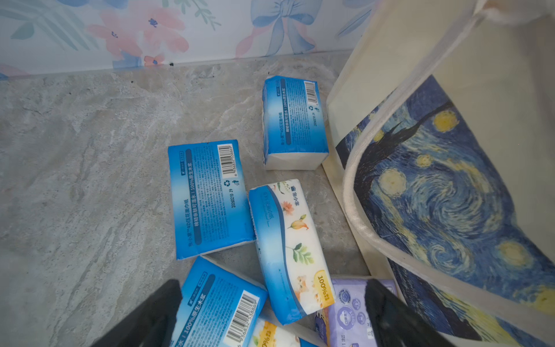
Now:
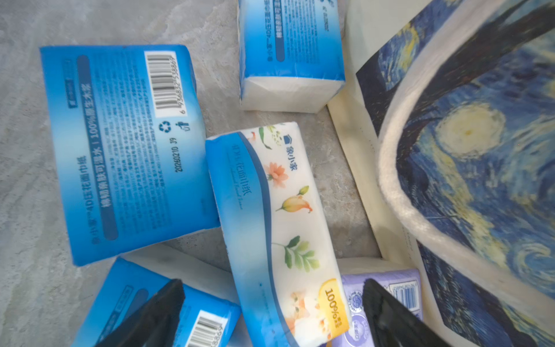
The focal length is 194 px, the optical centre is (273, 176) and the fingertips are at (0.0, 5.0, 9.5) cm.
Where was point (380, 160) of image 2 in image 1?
[344, 198]
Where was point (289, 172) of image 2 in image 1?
[294, 206]
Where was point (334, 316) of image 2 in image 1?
[324, 292]
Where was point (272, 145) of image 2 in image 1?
[284, 191]
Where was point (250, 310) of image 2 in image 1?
[273, 285]
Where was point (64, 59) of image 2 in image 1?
[180, 151]
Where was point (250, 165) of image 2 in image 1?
[272, 202]
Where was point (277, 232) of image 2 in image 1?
[288, 240]
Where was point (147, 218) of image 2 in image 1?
[216, 232]
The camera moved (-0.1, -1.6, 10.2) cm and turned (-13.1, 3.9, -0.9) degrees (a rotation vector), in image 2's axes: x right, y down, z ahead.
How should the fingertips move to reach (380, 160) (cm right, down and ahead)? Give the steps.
In image 1: (344, 198)
Lens distortion: small
With the camera's turn undone = (344, 198) rotated by (13.1, -3.9, 0.9) degrees = (329, 154)
Parallax in x = 329 - 380 = -51 px
Pixels from centre = 329 - 273 = 56 px
Depth = (focal length * move right - pixels from centre * move ahead) / parallax = (194 * (-0.1) - 56 * 10.2) / (-51) = (-19.4 - 571.2) / (-51) = -590.6 / (-51) = 11.6 cm
Right of the camera = (x - centre x) * depth / focal length = (380 - 273) * 11.6 / 194 = 6.4 cm
Down from the camera = (y - centre y) * depth / focal length = (160 - 176) * 11.6 / 194 = -1.0 cm
From the fingertips = (right, down, depth) - fingertips = (6.4, -1.0, 11.6) - (0.0, 5.0, 9.5) = (6.4, -6.0, 2.1) cm
Would the fingertips close on that exact spot? no
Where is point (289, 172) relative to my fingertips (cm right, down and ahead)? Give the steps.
In image 1: (294, 206)
Lens distortion: small, but non-square pixels can throw off triangulation
Estimated depth ≈ 12.7 cm
Right of the camera = (x - centre x) * depth / focal length = (289 - 273) * 12.7 / 194 = 1.0 cm
Down from the camera = (y - centre y) * depth / focal length = (172 - 176) * 12.7 / 194 = -0.3 cm
From the fingertips = (right, down, depth) - fingertips = (1.0, -0.3, 12.7) - (0.0, 5.0, 9.5) = (1.0, -5.3, 3.2) cm
Would the fingertips close on that exact spot? no
